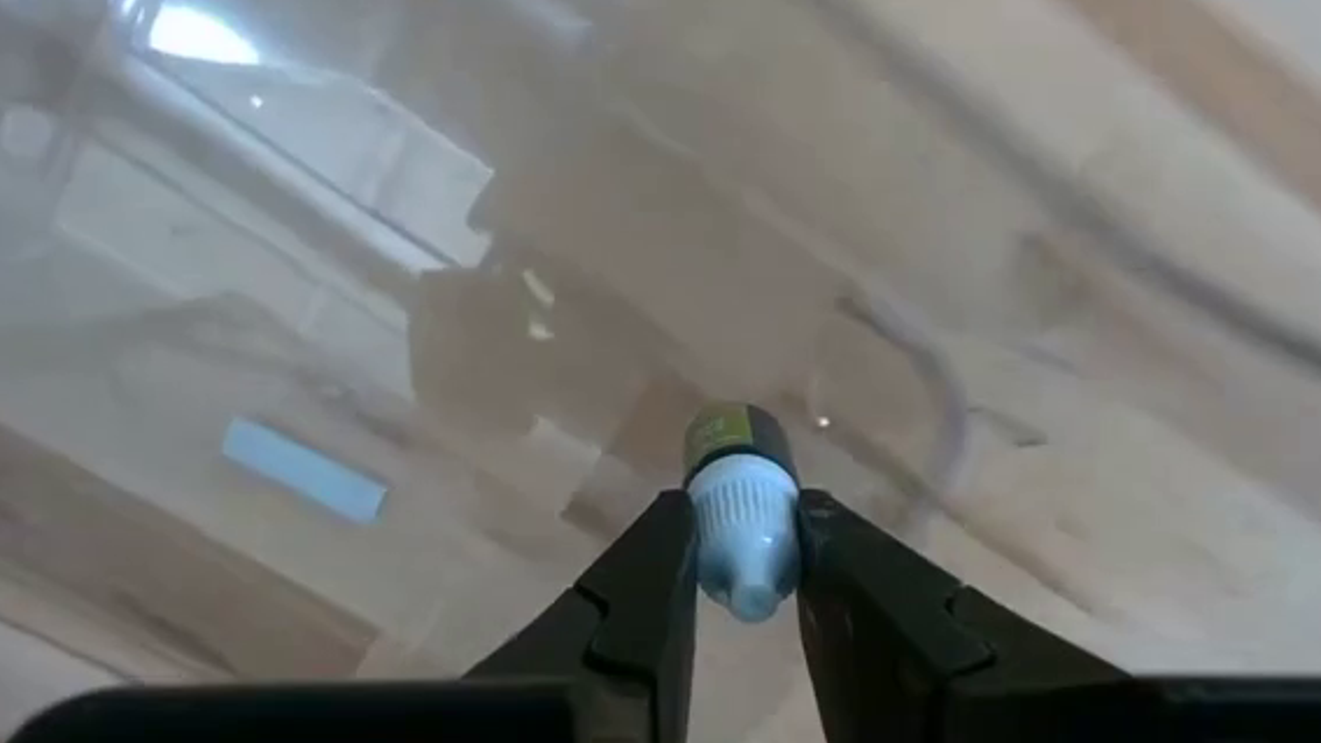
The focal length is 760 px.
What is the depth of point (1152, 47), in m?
0.140
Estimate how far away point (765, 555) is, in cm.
10.2
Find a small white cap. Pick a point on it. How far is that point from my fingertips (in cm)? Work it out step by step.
Where the fingertips would meet: at (751, 518), depth ≈ 10.9 cm
Small white cap: at (742, 490), depth ≈ 10.9 cm
Forward = object depth - fingertip depth = 10.9 - 10.9 = 0.0 cm
Right of the fingertips ≈ -0.1 cm
Down from the fingertips ≈ -0.4 cm
Distance = √(forward² + right² + down²) = √(0.0² + (-0.1)² + (-0.4)²) = 0.4 cm
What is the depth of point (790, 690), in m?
0.174
